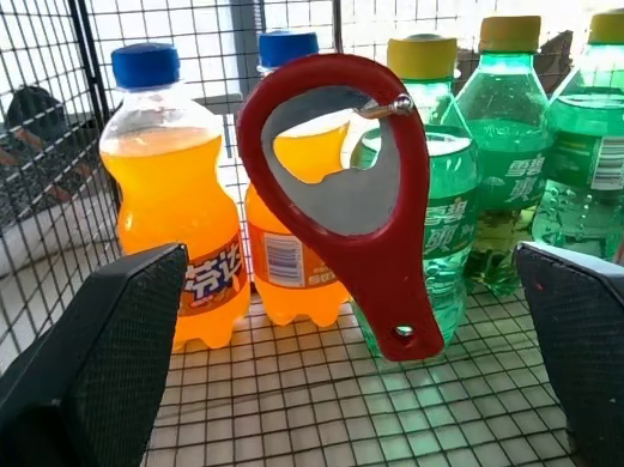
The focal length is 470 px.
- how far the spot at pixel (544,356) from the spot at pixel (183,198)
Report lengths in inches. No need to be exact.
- Roughly 7 inches.
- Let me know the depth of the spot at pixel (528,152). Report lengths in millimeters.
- Roughly 254 millimeters.
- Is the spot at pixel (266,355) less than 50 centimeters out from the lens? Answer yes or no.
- Yes.
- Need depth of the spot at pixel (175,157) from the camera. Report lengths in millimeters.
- Roughly 214 millimeters.
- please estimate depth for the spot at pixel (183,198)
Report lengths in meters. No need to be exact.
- Roughly 0.23 meters.
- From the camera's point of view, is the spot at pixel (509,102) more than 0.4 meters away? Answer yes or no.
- No.
